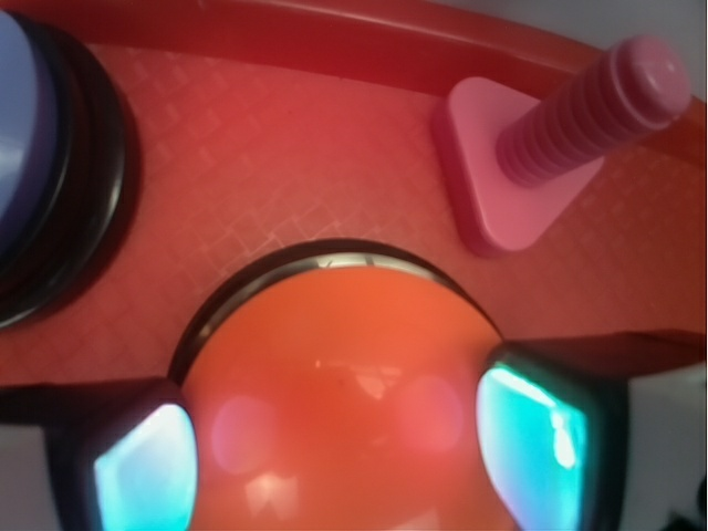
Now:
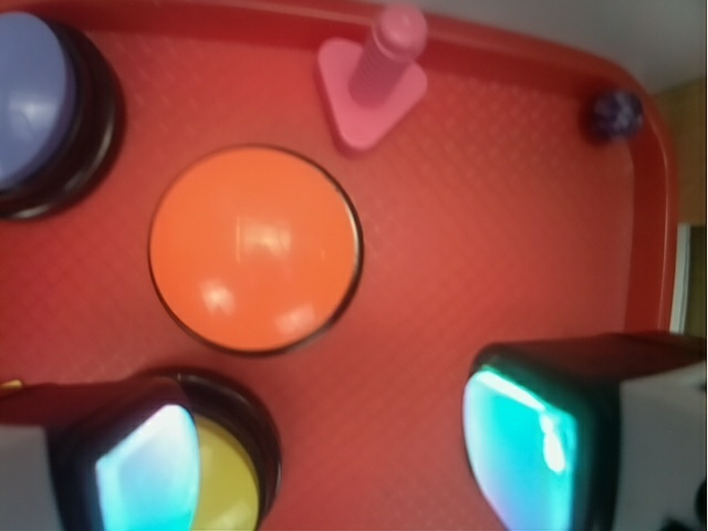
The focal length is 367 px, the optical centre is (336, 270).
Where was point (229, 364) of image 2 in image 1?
out of view
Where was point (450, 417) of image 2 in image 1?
out of view
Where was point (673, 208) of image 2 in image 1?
out of view
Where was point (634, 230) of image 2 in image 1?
out of view
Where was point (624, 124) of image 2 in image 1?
out of view
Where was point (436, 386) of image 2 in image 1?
out of view
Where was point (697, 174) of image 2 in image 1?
out of view
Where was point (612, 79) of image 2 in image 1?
out of view
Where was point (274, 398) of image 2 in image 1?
out of view
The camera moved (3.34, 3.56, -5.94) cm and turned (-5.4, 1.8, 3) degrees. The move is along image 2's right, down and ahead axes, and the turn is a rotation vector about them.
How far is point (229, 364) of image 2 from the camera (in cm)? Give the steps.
Match in image 1: out of view, so can't triangulate
Estimated depth: about 16.4 cm
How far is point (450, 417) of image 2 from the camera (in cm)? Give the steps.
Match in image 1: out of view, so can't triangulate
Estimated depth: about 18.0 cm
